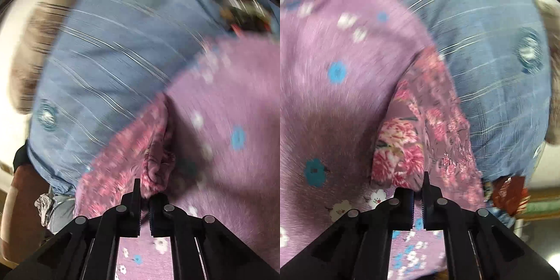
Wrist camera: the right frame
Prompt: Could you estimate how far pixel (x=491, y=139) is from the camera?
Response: 0.492 metres

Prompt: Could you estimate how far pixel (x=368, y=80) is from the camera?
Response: 0.138 metres

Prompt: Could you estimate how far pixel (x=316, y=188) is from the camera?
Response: 0.082 metres

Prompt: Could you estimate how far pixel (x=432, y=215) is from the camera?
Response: 0.072 metres

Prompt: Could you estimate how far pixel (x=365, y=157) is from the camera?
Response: 0.130 metres

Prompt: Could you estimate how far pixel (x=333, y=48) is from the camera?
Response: 0.094 metres

